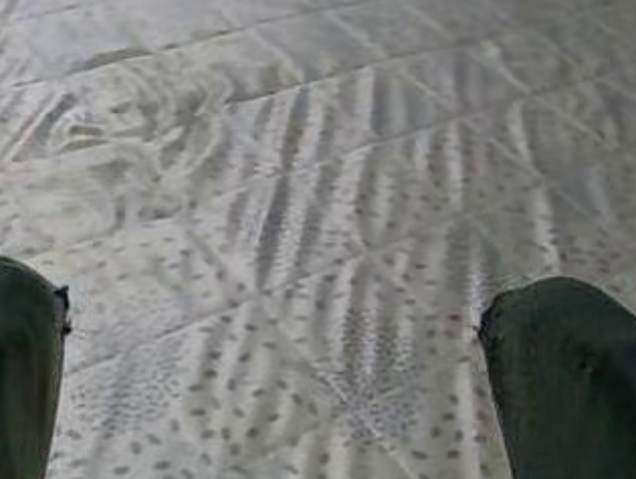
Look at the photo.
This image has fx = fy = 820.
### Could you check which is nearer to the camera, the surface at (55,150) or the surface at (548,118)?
Looks like the surface at (55,150).

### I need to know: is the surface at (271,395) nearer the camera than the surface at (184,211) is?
yes

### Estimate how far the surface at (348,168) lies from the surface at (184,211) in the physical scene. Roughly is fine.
Somewhere around 14 cm.

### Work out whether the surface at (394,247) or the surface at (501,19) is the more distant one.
Farther: the surface at (501,19)

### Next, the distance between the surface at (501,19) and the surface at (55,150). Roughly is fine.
It's about 50 cm.

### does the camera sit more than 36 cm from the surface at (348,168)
yes

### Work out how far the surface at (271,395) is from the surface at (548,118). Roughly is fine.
Approximately 41 cm.

